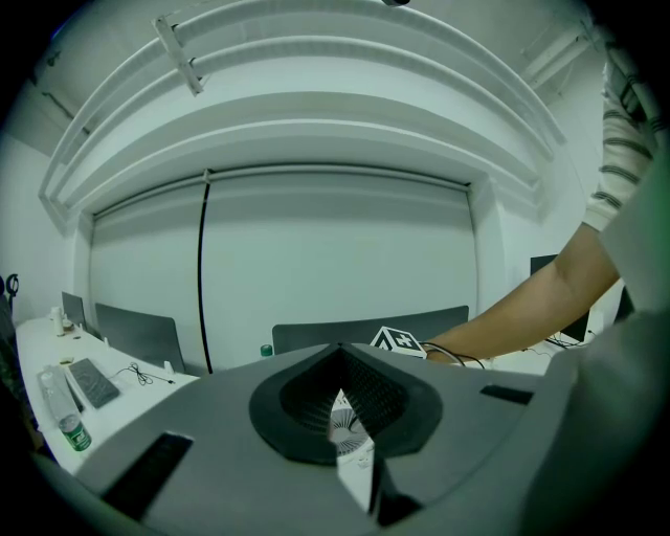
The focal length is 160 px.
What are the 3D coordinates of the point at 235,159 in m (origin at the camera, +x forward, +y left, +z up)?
(0.684, 0.558, 0.587)

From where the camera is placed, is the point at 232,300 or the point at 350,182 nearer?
the point at 232,300

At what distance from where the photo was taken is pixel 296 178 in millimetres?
794

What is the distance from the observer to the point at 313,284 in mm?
770

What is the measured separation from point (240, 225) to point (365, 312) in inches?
31.56

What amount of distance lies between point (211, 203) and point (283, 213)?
0.446 metres

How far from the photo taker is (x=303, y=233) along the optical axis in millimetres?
780

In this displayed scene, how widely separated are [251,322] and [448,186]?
1482 mm

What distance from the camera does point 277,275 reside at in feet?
2.472

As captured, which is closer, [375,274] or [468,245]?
[375,274]

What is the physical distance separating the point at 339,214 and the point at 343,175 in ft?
0.802

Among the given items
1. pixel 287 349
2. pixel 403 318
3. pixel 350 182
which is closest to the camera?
pixel 287 349

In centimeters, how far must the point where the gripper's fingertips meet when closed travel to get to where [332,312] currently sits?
68.5

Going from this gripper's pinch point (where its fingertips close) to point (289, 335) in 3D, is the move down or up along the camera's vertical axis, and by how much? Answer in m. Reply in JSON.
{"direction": "down", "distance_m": 0.170}

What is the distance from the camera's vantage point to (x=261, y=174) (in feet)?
2.536

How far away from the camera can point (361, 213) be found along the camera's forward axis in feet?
2.688

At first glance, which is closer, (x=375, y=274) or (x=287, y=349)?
(x=287, y=349)

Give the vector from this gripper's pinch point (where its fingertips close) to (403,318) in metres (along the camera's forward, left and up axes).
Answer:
(0.422, -0.235, -0.138)

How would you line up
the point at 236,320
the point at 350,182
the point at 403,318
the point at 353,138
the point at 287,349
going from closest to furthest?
the point at 287,349
the point at 403,318
the point at 353,138
the point at 236,320
the point at 350,182

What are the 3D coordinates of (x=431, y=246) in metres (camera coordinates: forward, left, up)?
(0.855, -0.567, 0.117)

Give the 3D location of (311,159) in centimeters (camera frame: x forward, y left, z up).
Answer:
(77.7, 13.9, 59.3)

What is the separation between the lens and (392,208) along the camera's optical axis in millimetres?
841

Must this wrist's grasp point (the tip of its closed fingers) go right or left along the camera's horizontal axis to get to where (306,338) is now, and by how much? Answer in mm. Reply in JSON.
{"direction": "left", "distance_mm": 106}

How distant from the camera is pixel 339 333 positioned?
49.5cm

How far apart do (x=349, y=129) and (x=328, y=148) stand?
14.0cm

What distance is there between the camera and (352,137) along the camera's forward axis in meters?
0.625

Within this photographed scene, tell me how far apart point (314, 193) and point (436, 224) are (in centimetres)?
74.9
